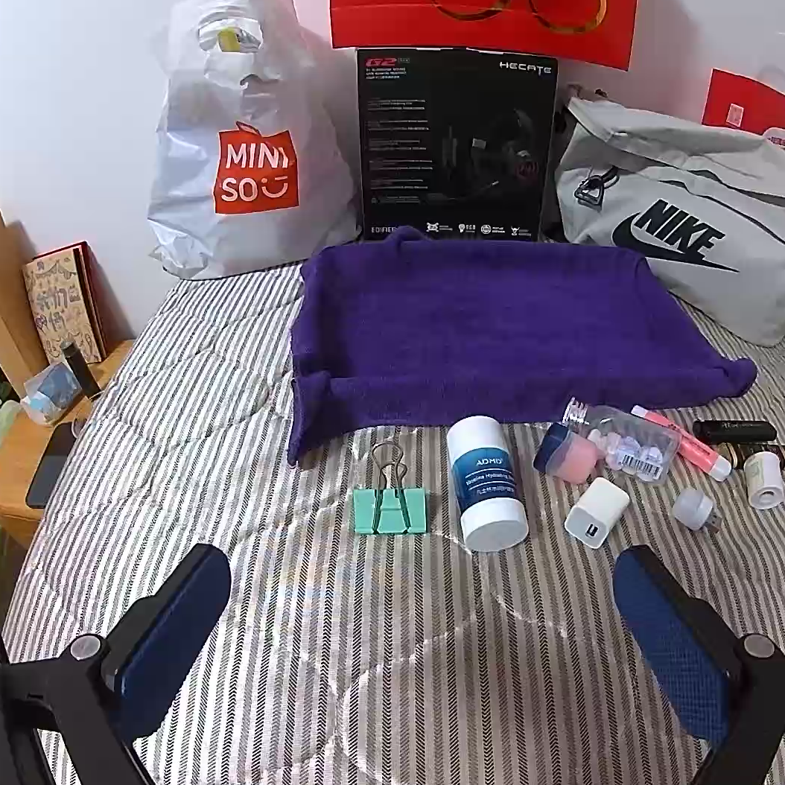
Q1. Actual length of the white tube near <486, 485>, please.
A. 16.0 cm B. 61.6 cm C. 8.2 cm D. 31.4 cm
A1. C

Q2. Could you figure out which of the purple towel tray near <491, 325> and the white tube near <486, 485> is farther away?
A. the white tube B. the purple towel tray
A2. B

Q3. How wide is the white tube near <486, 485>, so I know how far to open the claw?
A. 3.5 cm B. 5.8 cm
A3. A

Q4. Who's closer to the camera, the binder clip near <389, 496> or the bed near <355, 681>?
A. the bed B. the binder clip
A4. A

